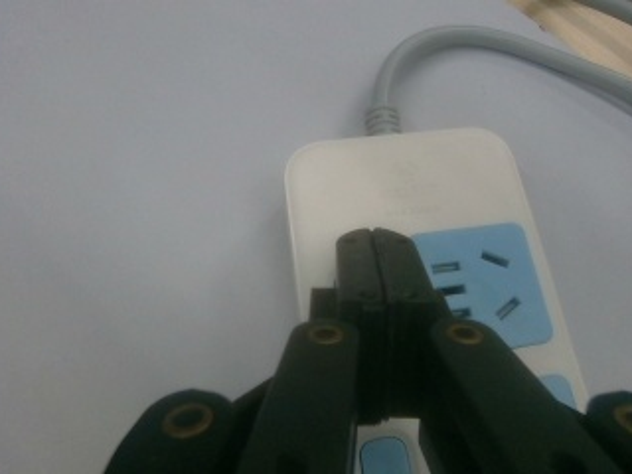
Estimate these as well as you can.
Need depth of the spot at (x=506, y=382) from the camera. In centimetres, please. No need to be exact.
Roughly 6 cm
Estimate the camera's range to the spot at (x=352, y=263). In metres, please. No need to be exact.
Roughly 0.09 m
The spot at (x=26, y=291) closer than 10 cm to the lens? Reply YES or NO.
NO
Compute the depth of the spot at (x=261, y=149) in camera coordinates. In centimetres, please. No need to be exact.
Roughly 16 cm
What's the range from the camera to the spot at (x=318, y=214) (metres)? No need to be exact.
Roughly 0.12 m
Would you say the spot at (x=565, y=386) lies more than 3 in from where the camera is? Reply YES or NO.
YES
